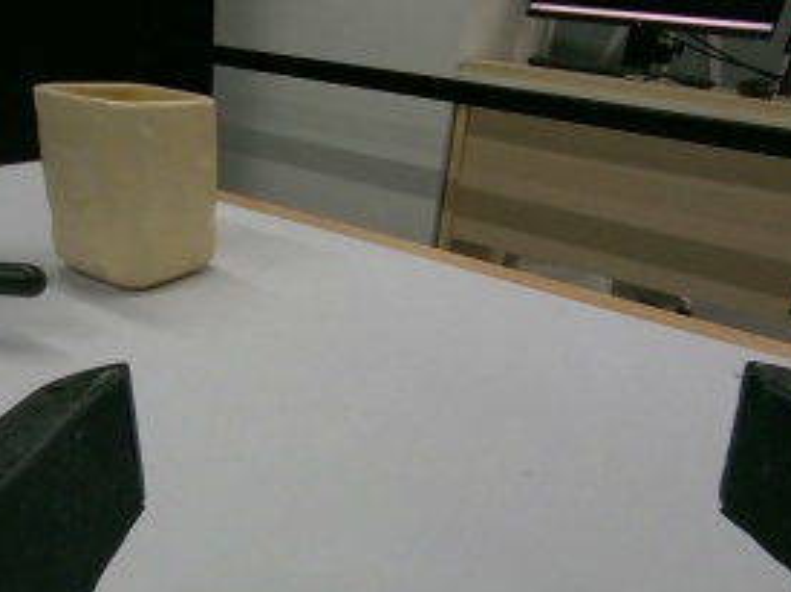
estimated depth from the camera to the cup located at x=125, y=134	34 cm
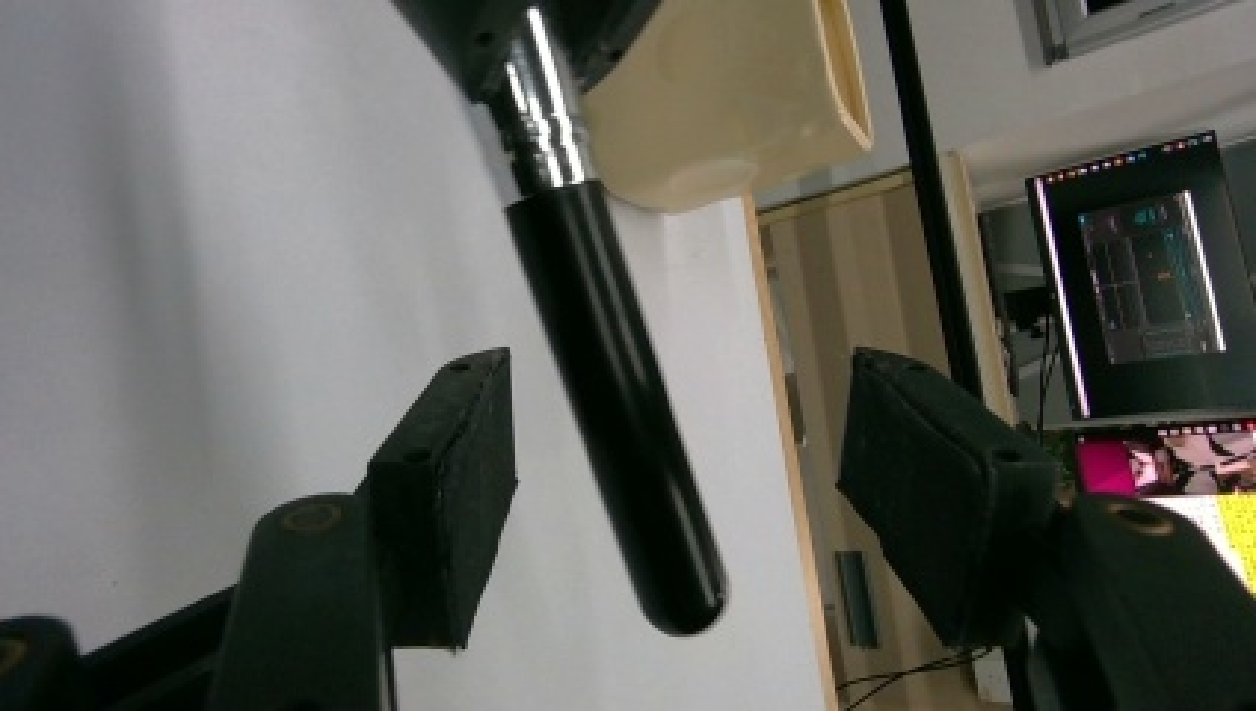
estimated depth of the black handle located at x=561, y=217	10 cm
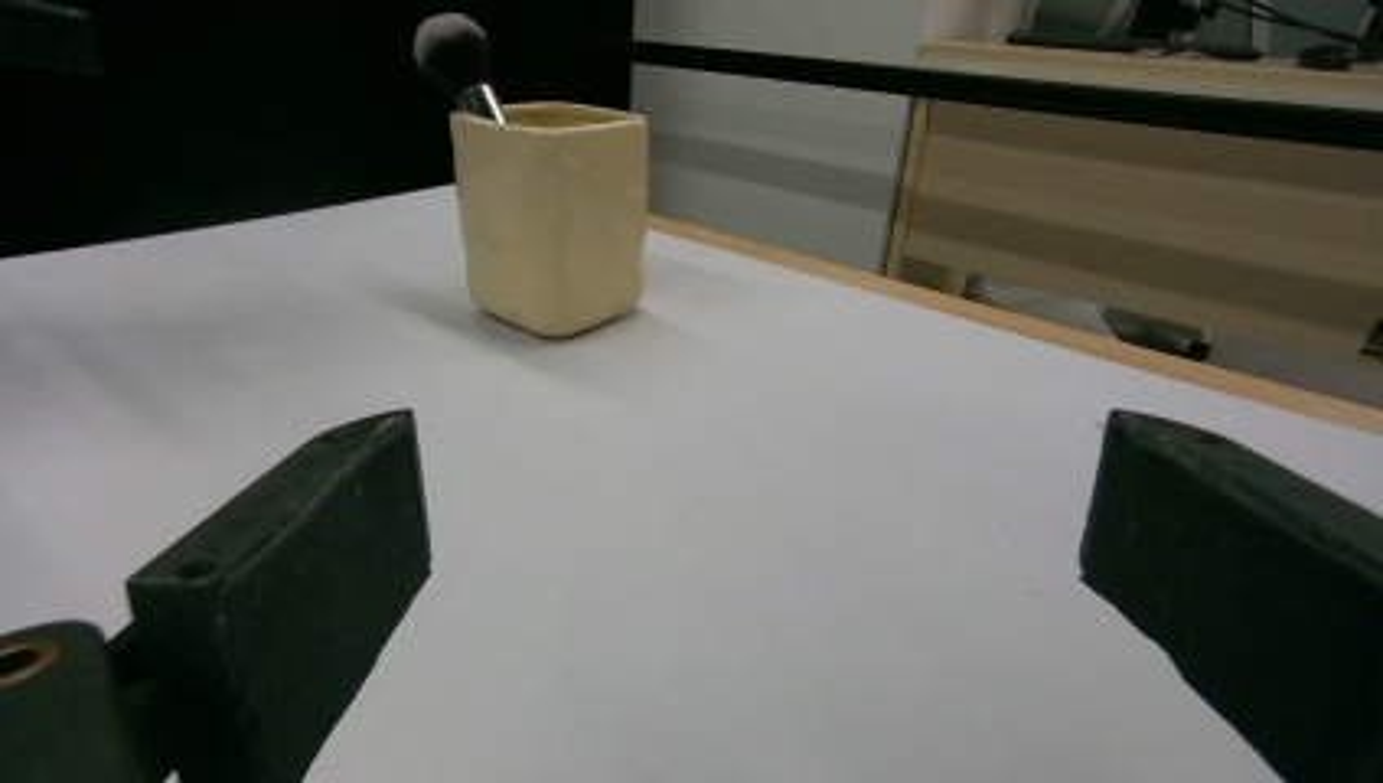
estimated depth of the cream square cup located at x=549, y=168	34 cm
